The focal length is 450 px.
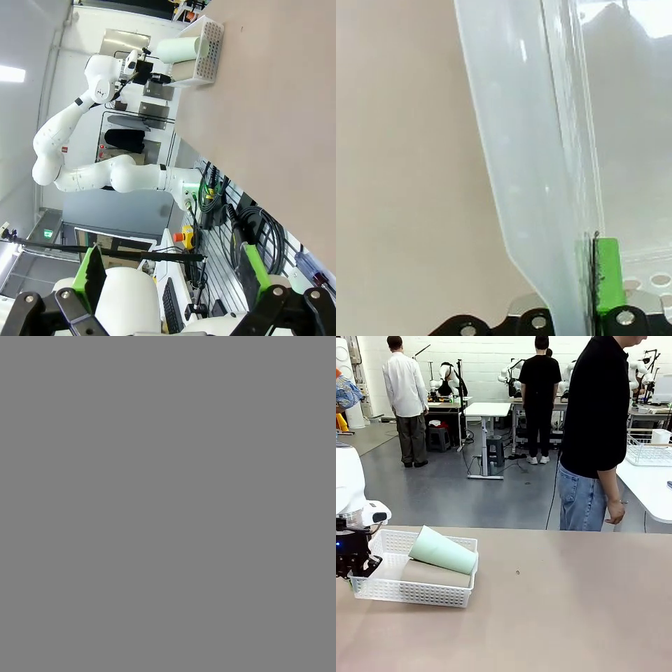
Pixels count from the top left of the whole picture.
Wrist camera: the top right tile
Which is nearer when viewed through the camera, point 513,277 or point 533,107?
point 533,107

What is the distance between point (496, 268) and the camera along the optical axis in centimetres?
24.8

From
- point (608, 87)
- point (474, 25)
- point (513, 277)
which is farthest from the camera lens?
point (513, 277)

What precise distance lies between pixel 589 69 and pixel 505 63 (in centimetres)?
12.4

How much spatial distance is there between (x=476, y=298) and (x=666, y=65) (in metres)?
0.171

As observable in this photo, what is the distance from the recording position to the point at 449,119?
214mm

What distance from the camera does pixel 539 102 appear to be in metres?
0.077

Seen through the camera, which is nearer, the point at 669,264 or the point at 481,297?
the point at 669,264

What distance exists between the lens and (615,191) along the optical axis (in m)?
0.206

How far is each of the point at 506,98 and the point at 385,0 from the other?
14.9cm

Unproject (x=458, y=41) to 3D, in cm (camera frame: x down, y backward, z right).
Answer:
(-5.6, -19.5, -2.1)

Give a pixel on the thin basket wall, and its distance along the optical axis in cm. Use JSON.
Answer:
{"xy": [526, 77], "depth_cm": 7.4}

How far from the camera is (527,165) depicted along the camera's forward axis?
0.081 m

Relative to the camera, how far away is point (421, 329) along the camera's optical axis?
291 millimetres

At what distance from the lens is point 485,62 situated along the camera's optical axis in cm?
7.1

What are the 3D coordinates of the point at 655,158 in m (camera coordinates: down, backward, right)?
(-0.004, -0.198, 0.069)

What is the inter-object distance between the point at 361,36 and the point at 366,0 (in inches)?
0.71

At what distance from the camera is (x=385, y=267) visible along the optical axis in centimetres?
27.2
